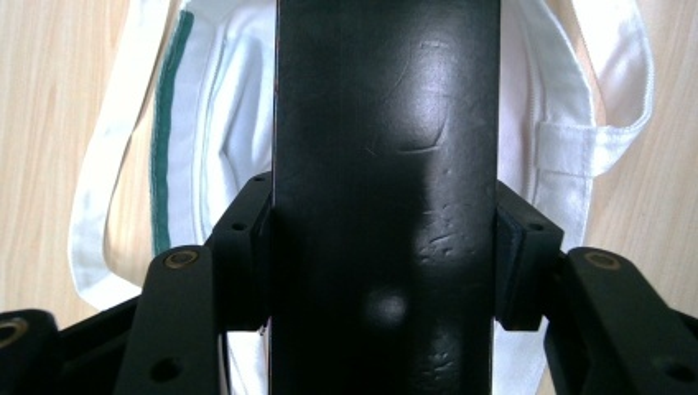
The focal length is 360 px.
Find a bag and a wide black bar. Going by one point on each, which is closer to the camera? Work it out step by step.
Bag: pixel (214, 99), depth ≈ 20.2 cm
Wide black bar: pixel (389, 63), depth ≈ 7.5 cm
Compare the depths: 7.5 < 20.2
Answer: wide black bar
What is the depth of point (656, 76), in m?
0.203
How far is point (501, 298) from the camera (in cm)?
7.9
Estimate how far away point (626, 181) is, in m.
0.208
